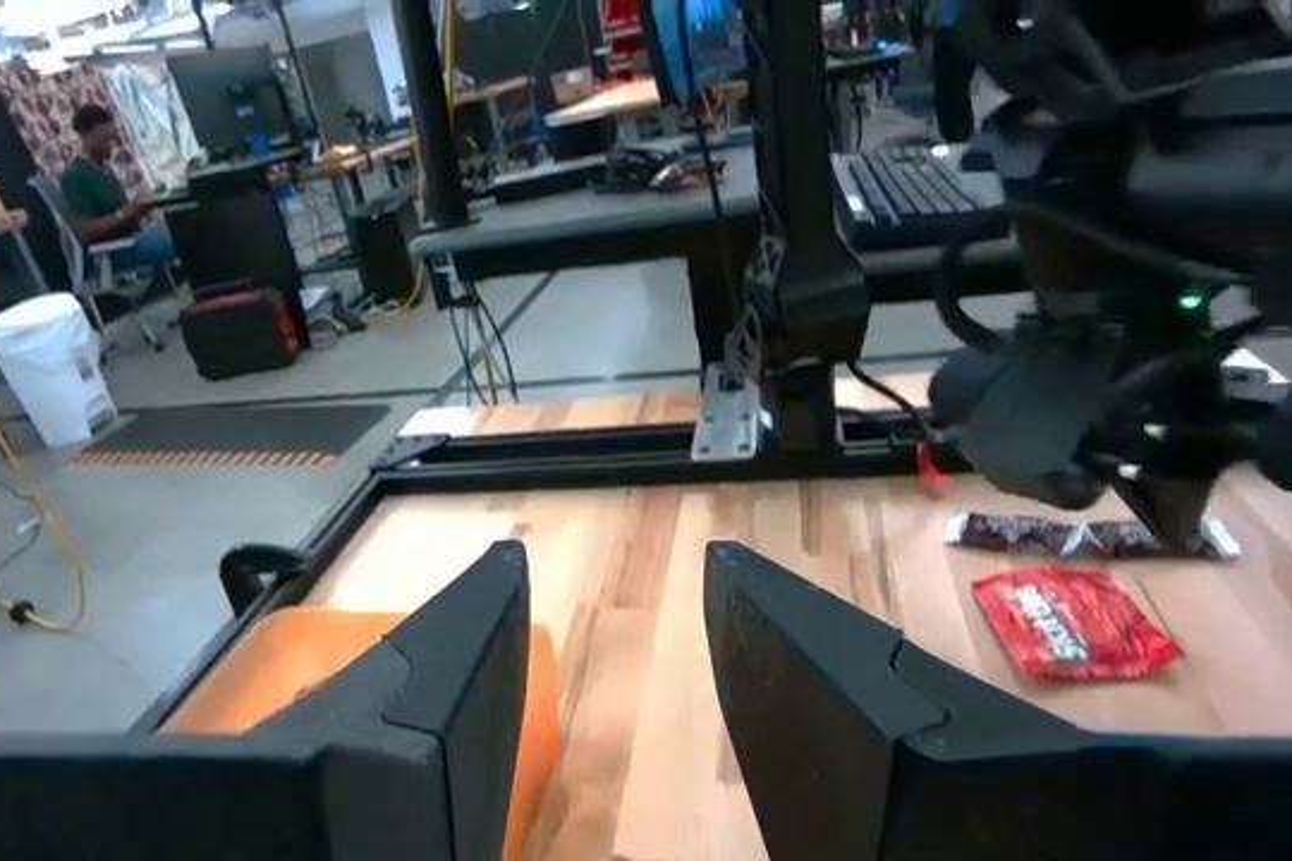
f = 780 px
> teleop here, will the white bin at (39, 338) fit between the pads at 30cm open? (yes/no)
no
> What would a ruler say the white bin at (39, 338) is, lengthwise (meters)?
Roughly 0.62m at its longest.
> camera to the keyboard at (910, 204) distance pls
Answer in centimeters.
88cm.
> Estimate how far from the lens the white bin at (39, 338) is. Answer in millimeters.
3446mm from the camera.
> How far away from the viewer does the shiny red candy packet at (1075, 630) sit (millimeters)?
Looks like 407mm.
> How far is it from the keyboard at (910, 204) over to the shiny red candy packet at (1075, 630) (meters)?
I'd say 0.62m.
